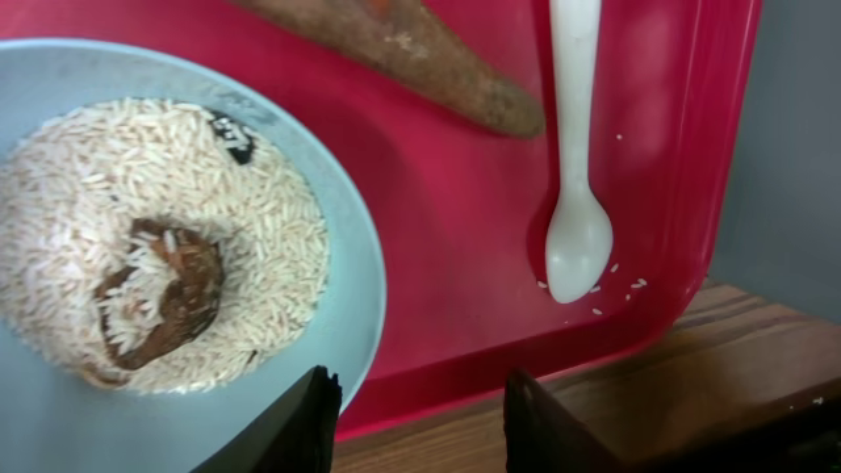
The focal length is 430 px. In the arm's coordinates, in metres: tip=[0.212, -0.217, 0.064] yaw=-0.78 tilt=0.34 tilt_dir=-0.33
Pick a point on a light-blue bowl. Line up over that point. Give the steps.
Light-blue bowl: pixel (348, 283)
Going straight down, the gripper lands at: (359, 268)
Offset right in the picture ~ -0.008 m
Offset up in the picture ~ 0.006 m (as if seen from straight overhead; perspective puts the point's pixel below the landing spot)
Picture right, in the arm's axes = (cos(yaw), sin(yaw)) = (cos(-0.78), sin(-0.78)) = (0.711, -0.703)
Picture up, in the arm's axes = (-sin(yaw), cos(yaw)) = (0.703, 0.711)
Move = offset right * picture right + offset up * picture up = -0.008 * (0.711, -0.703) + 0.006 * (0.703, 0.711) = (-0.001, 0.010) m
Target = tip + move = (0.212, -0.217) + (-0.001, 0.010) = (0.211, -0.207) m
Length of the move = sqrt((-0.001)**2 + 0.010**2) = 0.010 m
Lined up to begin with (within 0.02 m)? 0.010 < 0.02, so yes
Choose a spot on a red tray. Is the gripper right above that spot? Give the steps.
Red tray: pixel (460, 263)
Going straight down, the gripper lands at: (359, 268)
Offset right in the picture ~ 0.041 m
Offset up in the picture ~ -0.002 m
Picture right, in the arm's axes = (cos(yaw), sin(yaw)) = (cos(-0.78), sin(-0.78)) = (0.711, -0.703)
Picture up, in the arm's axes = (-sin(yaw), cos(yaw)) = (0.703, 0.711)
Move = offset right * picture right + offset up * picture up = 0.041 * (0.711, -0.703) + (-0.002) * (0.703, 0.711) = (0.028, -0.030) m
Target = tip + move = (0.212, -0.217) + (0.028, -0.030) = (0.240, -0.247) m
Length of the move = sqrt(0.028**2 + (-0.030)**2) = 0.041 m
Lined up (within 0.02 m)? 0.041 >= 0.02, so no
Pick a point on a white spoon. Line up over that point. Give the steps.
White spoon: pixel (578, 197)
Going straight down, the gripper lands at: (359, 268)
Offset right in the picture ~ 0.090 m
Offset up in the picture ~ 0.024 m
Picture right, in the arm's axes = (cos(yaw), sin(yaw)) = (cos(-0.78), sin(-0.78)) = (0.711, -0.703)
Picture up, in the arm's axes = (-sin(yaw), cos(yaw)) = (0.703, 0.711)
Move = offset right * picture right + offset up * picture up = 0.090 * (0.711, -0.703) + 0.024 * (0.703, 0.711) = (0.081, -0.046) m
Target = tip + move = (0.212, -0.217) + (0.081, -0.046) = (0.293, -0.263) m
Length of the move = sqrt(0.081**2 + (-0.046)**2) = 0.093 m
Lined up to begin with (within 0.02 m)? 0.093 >= 0.02, so no
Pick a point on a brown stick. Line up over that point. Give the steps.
Brown stick: pixel (421, 53)
Going straight down, the gripper lands at: (359, 268)
Offset right in the picture ~ 0.015 m
Offset up in the picture ~ 0.074 m
Picture right, in the arm's axes = (cos(yaw), sin(yaw)) = (cos(-0.78), sin(-0.78)) = (0.711, -0.703)
Picture up, in the arm's axes = (-sin(yaw), cos(yaw)) = (0.703, 0.711)
Move = offset right * picture right + offset up * picture up = 0.015 * (0.711, -0.703) + 0.074 * (0.703, 0.711) = (0.063, 0.042) m
Target = tip + move = (0.212, -0.217) + (0.063, 0.042) = (0.275, -0.175) m
Length of the move = sqrt(0.063**2 + 0.042**2) = 0.076 m
Lined up to begin with (within 0.02 m)? 0.076 >= 0.02, so no
